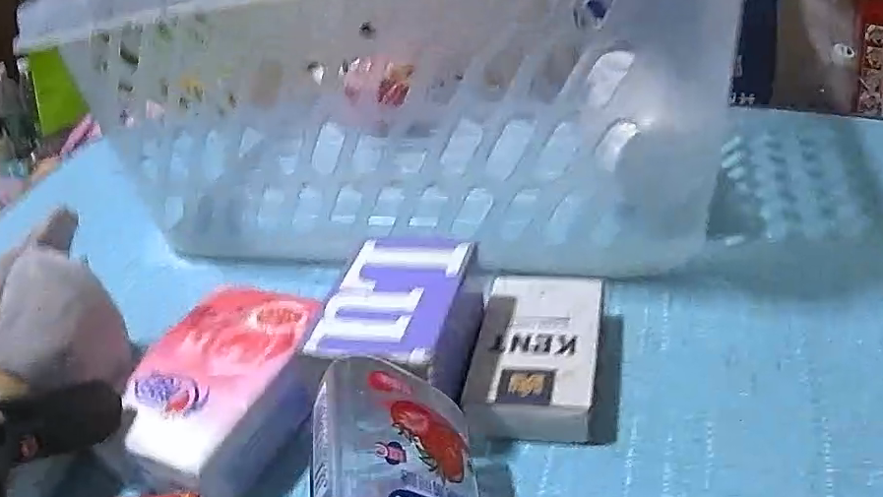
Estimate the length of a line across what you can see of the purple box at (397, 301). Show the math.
Real size ≈ 4.2 cm
Edge pixels: (338, 284), (479, 325)
Size in the image = sqrt((479 - 338)^2 + (325 - 284)^2) = 147 px
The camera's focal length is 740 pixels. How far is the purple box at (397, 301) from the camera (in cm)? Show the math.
Depth = focal length * real size / size in the image = 740 * 4.2 / 147 = 21.1 cm
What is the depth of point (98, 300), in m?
0.210
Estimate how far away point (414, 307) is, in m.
0.193
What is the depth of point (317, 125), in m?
0.241
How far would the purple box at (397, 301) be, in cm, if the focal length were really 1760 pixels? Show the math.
Depth = focal length * real size / size in the image = 1760 * 4.2 / 147 = 50.3 cm
